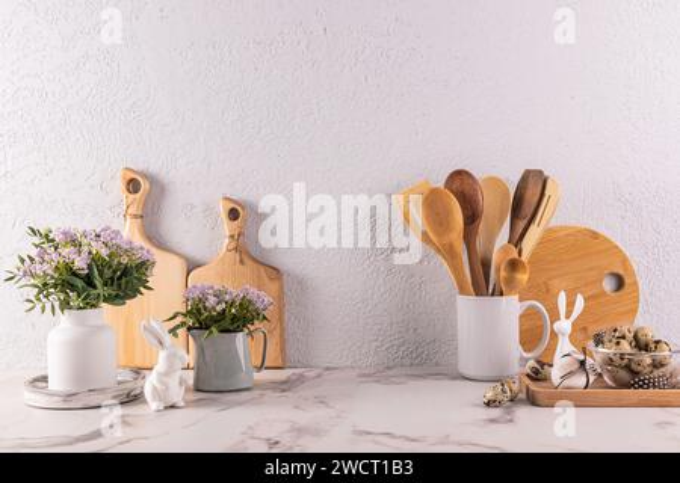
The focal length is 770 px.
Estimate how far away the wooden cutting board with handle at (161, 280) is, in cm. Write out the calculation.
Opposite edges: (143, 173), (122, 366)
True span: about 34.8 cm
Apparent span = sqrt((143 - 122)^2 + (366 - 173)^2) = 194 px
Distance from the camera = focal length * true span / apparent span = 770 * 34.8 / 194 = 138.1 cm
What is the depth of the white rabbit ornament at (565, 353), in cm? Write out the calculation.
Opposite edges: (577, 293), (573, 388)
True span: about 13.8 cm
Apparent span = sqrt((577 - 573)^2 + (388 - 293)^2) = 95 px
Distance from the camera = focal length * true span / apparent span = 770 * 13.8 / 95 = 111.9 cm
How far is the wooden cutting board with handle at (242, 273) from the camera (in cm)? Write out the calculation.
Opposite edges: (223, 196), (282, 367)
True span: about 32.1 cm
Apparent span = sqrt((282 - 223)^2 + (367 - 196)^2) = 181 px
Distance from the camera = focal length * true span / apparent span = 770 * 32.1 / 181 = 136.6 cm
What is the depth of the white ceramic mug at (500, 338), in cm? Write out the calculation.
Opposite edges: (456, 336), (549, 336)
True span: about 15.1 cm
Apparent span = 549 - 456 = 93 px
Distance from the camera = focal length * true span / apparent span = 770 * 15.1 / 93 = 125.0 cm
